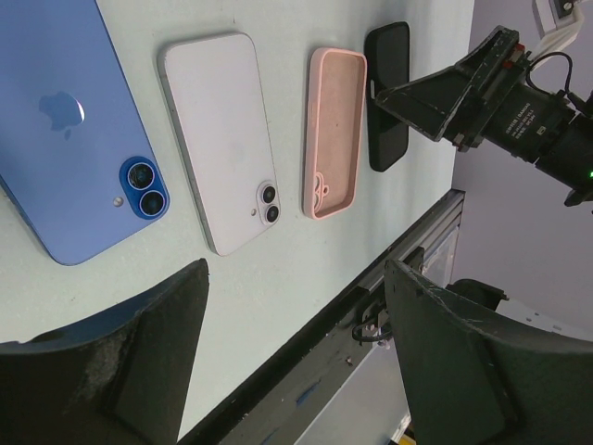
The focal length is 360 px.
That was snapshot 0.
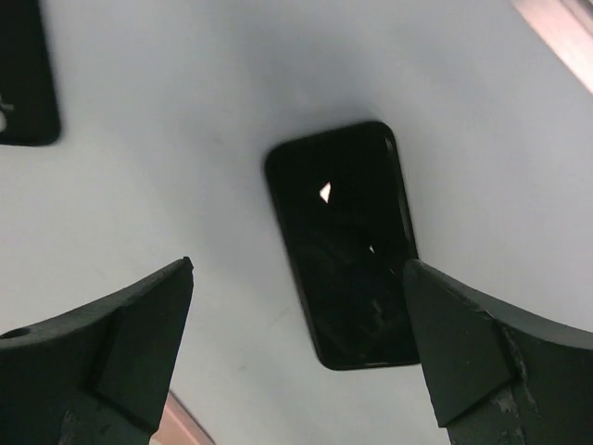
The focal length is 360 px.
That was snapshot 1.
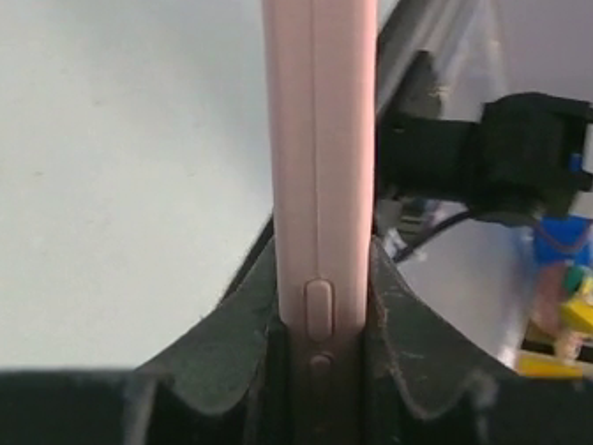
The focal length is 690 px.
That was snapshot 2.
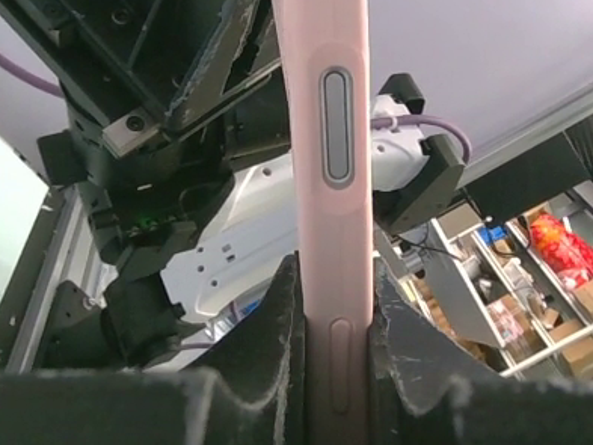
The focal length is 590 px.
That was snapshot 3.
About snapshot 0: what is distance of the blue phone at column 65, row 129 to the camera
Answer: 6.7 inches.
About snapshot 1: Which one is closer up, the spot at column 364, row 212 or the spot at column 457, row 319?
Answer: The spot at column 457, row 319.
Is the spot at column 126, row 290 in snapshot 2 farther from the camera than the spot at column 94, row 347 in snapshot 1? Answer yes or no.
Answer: Yes.
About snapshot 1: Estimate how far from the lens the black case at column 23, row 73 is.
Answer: 9.0 inches.
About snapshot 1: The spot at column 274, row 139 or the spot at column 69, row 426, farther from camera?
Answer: The spot at column 274, row 139.
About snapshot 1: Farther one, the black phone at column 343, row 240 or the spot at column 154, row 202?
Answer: The spot at column 154, row 202.
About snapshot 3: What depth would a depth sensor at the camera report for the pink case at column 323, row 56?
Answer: 3.6 inches.
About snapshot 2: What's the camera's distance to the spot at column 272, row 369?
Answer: 3.5 inches.
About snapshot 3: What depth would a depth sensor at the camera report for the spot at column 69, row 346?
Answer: 23.1 inches.
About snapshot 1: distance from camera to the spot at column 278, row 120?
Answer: 8.3 inches.
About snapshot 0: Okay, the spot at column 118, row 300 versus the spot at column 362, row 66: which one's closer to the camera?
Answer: The spot at column 118, row 300.
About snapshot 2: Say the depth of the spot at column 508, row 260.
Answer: 35.6 inches.
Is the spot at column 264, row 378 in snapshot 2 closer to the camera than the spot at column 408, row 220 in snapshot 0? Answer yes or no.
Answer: Yes.
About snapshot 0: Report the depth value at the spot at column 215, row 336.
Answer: 11.7 inches.
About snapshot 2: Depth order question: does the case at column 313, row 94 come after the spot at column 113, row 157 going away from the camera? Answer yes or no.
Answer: No.
